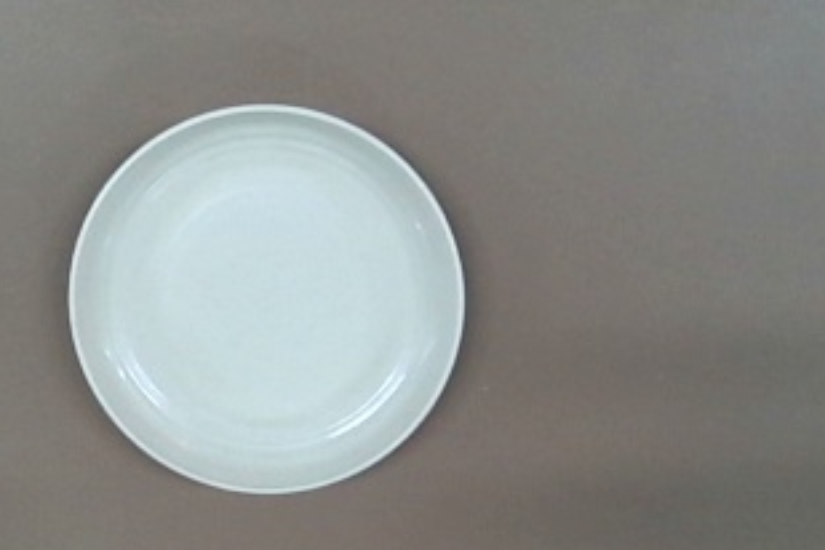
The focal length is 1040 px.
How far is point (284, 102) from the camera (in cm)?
52.0
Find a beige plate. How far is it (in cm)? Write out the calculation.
Location: (268, 295)
Edge pixels: (128, 160), (407, 439)
Apparent size = √((407 − 128)² + (439 − 160)²) = 395 px
True size ≈ 20.1 cm
Distance = focal length × true size ÷ apparent size = 1040 × 20.1 ÷ 395 = 52.9 cm
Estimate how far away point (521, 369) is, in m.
0.552
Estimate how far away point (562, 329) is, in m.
0.547
